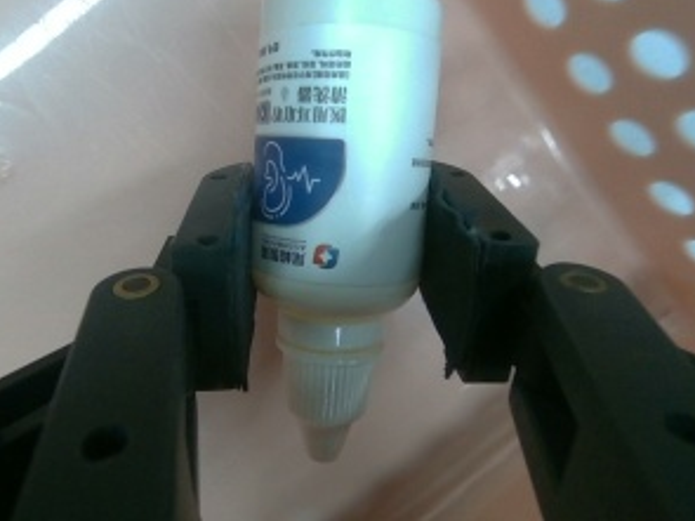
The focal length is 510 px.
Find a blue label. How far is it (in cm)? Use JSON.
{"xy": [298, 161], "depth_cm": 8.7}
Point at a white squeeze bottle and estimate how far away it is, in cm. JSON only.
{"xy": [349, 55], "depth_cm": 8.2}
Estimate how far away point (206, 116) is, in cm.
10.8
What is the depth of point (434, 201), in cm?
9.0
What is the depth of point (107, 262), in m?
0.11
